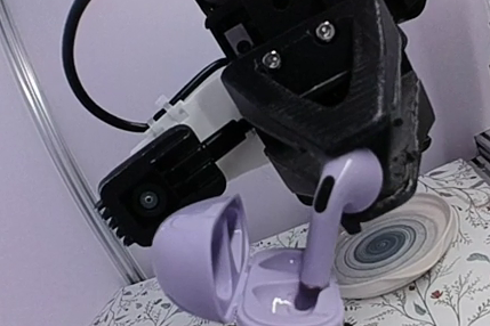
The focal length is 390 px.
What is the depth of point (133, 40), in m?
0.644
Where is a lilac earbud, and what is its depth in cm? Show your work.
Position in the image: (350, 186)
Edges: (317, 288), (361, 149)
Size in the image = sqrt((361 - 317)^2 + (288 - 149)^2) = 146 px
True size: about 3.0 cm
Distance = focal length * true size / size in the image = 390 * 3.0 / 146 = 8.0 cm
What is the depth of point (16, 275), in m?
0.508
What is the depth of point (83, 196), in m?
0.726
